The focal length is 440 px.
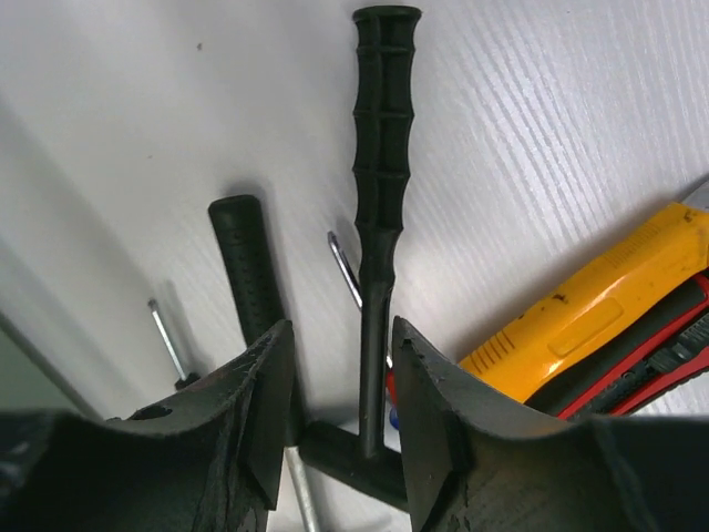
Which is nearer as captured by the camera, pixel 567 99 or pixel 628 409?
pixel 567 99

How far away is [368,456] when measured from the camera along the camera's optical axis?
0.198 meters

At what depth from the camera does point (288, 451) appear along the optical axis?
0.235 meters

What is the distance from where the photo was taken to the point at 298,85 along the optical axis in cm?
16.0

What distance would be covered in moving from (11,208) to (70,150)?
4.5 centimetres

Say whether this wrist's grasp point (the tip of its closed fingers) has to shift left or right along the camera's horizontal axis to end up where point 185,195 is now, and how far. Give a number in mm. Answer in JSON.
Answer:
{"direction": "left", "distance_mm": 68}

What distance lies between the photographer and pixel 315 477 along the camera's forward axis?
0.246 meters

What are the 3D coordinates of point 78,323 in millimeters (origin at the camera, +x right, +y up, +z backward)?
(-140, -27, -218)

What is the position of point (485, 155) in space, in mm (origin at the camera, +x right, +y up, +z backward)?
(50, 43, -164)

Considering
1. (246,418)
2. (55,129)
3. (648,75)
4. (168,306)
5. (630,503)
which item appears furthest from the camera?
(168,306)

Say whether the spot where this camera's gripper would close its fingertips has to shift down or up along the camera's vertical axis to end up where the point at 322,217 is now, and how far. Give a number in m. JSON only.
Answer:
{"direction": "up", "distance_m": 0.042}

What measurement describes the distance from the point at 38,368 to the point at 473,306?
227 millimetres

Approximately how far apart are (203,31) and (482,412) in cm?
15.8

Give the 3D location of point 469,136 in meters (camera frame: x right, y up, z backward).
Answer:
(0.043, 0.050, -0.162)

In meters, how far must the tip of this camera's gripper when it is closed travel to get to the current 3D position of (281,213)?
0.061

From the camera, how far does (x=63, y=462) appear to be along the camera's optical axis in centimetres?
3.2

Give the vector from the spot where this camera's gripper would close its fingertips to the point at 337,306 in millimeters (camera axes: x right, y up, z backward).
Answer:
(-4, 3, -49)

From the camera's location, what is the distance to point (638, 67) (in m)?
0.147

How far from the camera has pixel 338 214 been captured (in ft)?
0.590

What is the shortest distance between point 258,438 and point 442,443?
0.121 ft

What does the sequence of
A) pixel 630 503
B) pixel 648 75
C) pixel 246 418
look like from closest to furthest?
pixel 630 503 < pixel 246 418 < pixel 648 75

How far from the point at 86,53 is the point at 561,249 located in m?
0.201

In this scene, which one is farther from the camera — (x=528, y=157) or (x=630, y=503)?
(x=528, y=157)

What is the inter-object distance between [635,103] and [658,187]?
0.110ft

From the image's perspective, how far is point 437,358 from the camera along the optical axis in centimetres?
10.7

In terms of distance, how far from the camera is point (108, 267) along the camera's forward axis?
0.202 m

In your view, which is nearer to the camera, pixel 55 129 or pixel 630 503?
pixel 630 503
